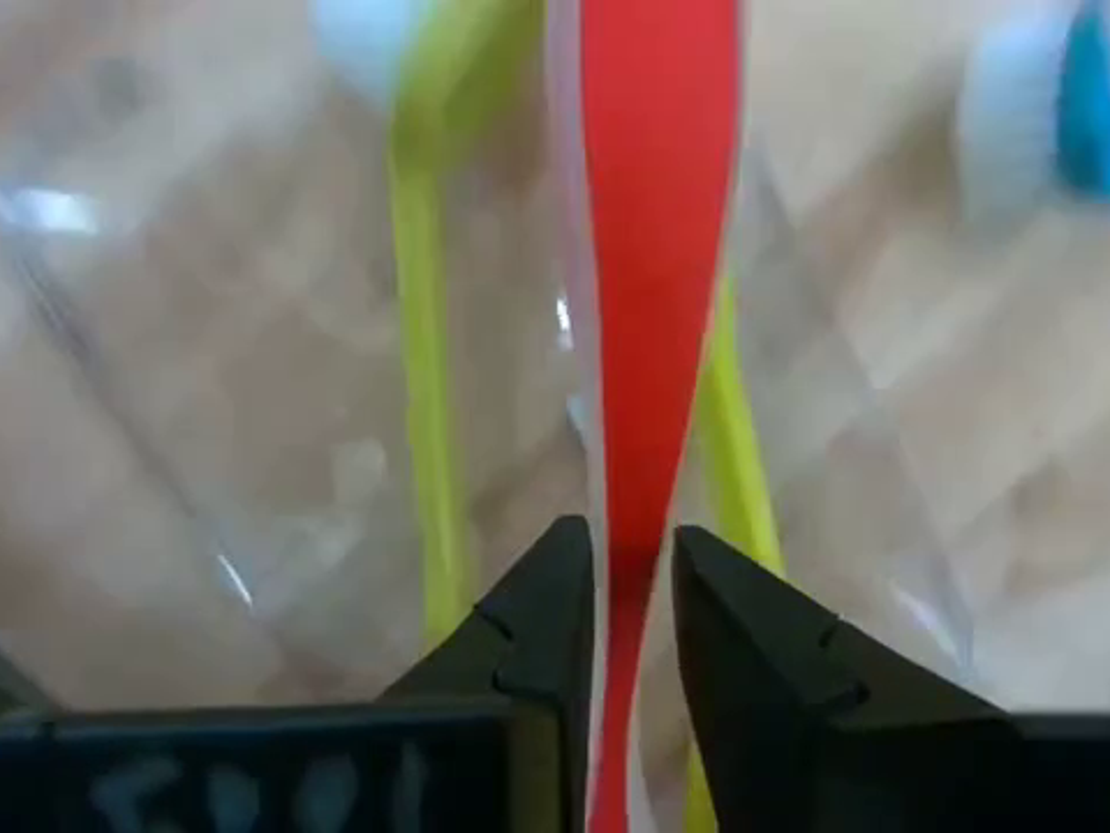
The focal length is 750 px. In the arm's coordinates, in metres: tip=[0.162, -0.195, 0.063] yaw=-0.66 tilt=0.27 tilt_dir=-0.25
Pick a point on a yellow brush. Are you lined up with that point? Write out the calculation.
Yellow brush: pixel (415, 348)
Where the gripper would land: (547, 441)
Error right in the image ≈ -0.029 m
Error up in the image ≈ 0.022 m
Image right, in the arm's axes = (cos(yaw), sin(yaw)) = (cos(-0.66), sin(-0.66)) = (0.790, -0.613)
Image up, in the arm's axes = (-sin(yaw), cos(yaw)) = (0.613, 0.790)
Move = error right × image right + error up × image up = -0.029 × (0.790, -0.613) + 0.022 × (0.613, 0.790) = (-0.009, 0.035) m
New position = tip + move = (0.162, -0.195) + (-0.009, 0.035) = (0.153, -0.160) m
Distance to move = √((-0.009)² + 0.035²) = 0.036 m
Lined up (within 0.02 m)? 0.036 ≥ 0.02, so no
